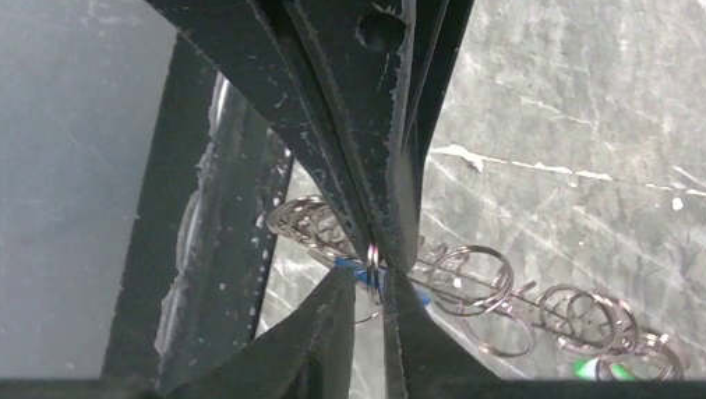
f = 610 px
Depth reading at the point at (173, 110)?

47.6 cm

How much distance separates the camera from the point at (650, 261)?

35.4 cm

Work out how far the point at (215, 184) is from the point at (650, 261).

30.3 cm

The point at (173, 110) from the point at (627, 257), distance?

34.3 cm

What's the depth to the point at (627, 257)?

35.9 cm

Tell me the distance between the camera and the point at (215, 184).

45.7 cm

Estimate the distance that separates the point at (521, 341) and the point at (240, 32).

32.2 cm

i need the depth for the point at (240, 32)

10.1 cm

